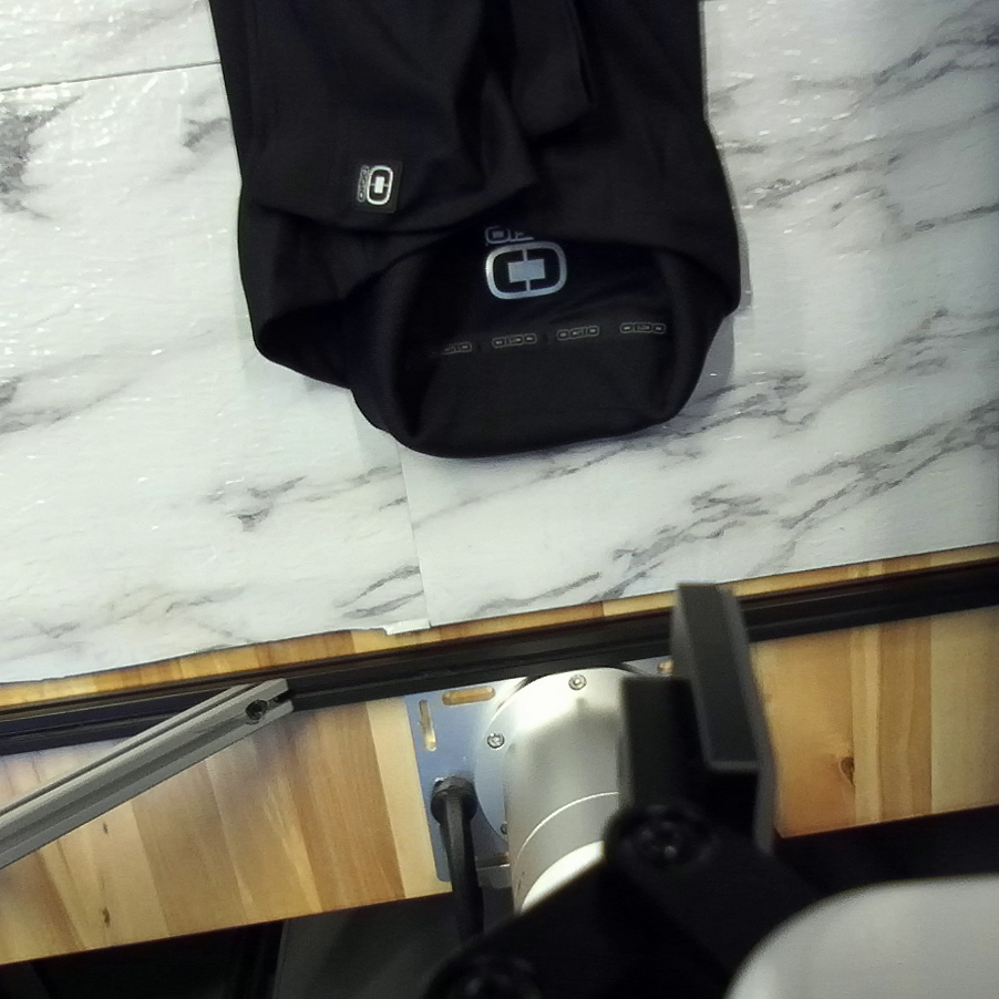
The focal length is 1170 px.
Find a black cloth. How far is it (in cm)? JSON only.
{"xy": [490, 226], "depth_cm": 51.5}
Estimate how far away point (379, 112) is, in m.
0.491
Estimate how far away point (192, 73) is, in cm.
50.5
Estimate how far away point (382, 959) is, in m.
1.165
